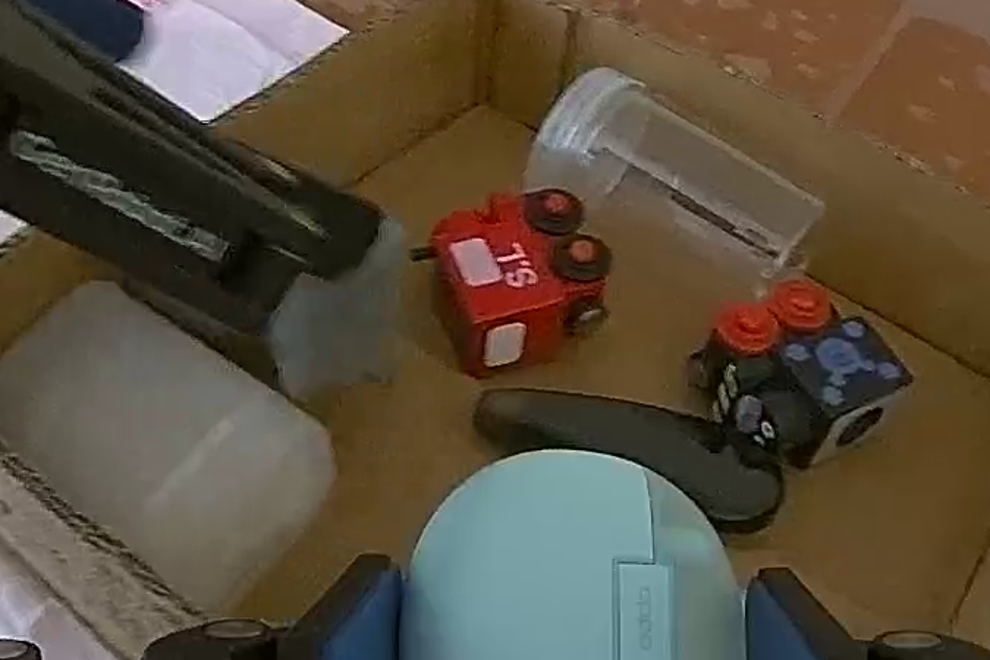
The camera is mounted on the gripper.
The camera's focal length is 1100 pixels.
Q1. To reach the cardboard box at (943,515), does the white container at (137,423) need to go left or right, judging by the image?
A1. right

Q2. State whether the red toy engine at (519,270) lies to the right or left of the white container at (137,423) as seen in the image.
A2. right

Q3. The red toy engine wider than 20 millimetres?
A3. yes

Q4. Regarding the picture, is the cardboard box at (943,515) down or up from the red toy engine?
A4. down

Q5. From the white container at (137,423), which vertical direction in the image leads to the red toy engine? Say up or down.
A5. up

